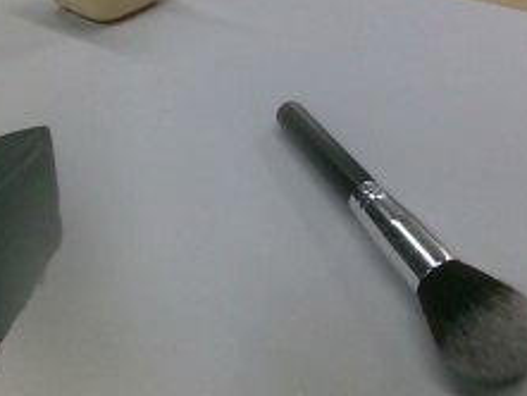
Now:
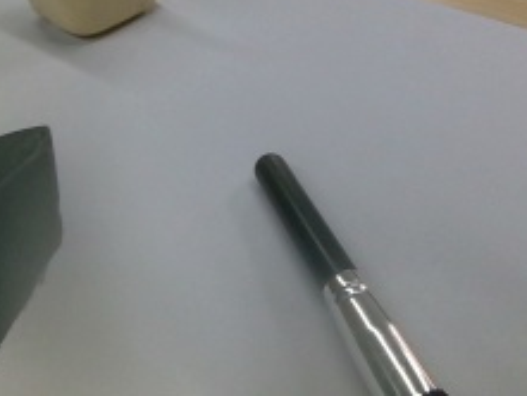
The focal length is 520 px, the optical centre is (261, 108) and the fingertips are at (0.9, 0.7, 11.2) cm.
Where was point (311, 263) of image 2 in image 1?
[335, 184]
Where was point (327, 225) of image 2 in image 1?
[347, 152]
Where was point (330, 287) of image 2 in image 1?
[354, 197]
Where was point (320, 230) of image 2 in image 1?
[341, 156]
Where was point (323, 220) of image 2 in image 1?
[343, 149]
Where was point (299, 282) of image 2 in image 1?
[324, 204]
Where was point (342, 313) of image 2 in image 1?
[368, 215]
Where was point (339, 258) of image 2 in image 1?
[361, 175]
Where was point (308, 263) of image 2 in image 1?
[332, 185]
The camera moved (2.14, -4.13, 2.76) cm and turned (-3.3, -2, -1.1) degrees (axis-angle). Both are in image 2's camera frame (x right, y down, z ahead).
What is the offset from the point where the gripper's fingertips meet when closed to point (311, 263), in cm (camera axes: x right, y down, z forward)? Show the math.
Match in image 1: (335, 184)
Lens distortion: small
With the camera's turn undone = (335, 184) rotated by (3.3, 2, 1.1) degrees = (352, 156)
Shift in y = 156 - 263 = -107 px
Pixels from centre = 156 - 108 = 48 px
Depth = (focal length · move down - pixels from centre · move ahead) / shift = (520 · (-4.13) - 48 · 2.76) / (-107) = (-2147.6 - 132.48) / (-107) = -2280.08 / (-107) = 21.3 cm
Right of the camera = (x - centre x) · depth / focal length = (311 - 261) · 21.3 / 520 = 2.0 cm
Down from the camera = (y - centre y) · depth / focal length = (263 - 108) · 21.3 / 520 = 6.3 cm
From the fingertips = (right, down, depth) - fingertips = (2.0, 6.3, 21.3) - (0.9, 0.7, 11.2) = (1.1, 5.6, 10.1) cm
Between the fingers? no
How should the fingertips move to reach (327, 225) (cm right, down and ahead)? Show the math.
Match in image 1: (347, 152)
Lens distortion: small
With the camera's turn undone = (347, 152) rotated by (3.3, 2, 1.1) degrees = (365, 124)
Shift in y = 124 - 225 = -101 px
Pixels from centre = 124 - 108 = 16 px
Depth = (focal length · move down - pixels from centre · move ahead) / shift = (520 · (-4.13) - 16 · 2.76) / (-101) = (-2147.6 - 44.16) / (-101) = -2191.76 / (-101) = 21.7 cm
Right of the camera = (x - centre x) · depth / focal length = (327 - 261) · 21.7 / 520 = 2.8 cm
Down from the camera = (y - centre y) · depth / focal length = (225 - 108) · 21.7 / 520 = 4.9 cm
From the fingertips = (right, down, depth) - fingertips = (2.8, 4.9, 21.7) - (0.9, 0.7, 11.2) = (1.9, 4.2, 10.5) cm
Between the fingers? no
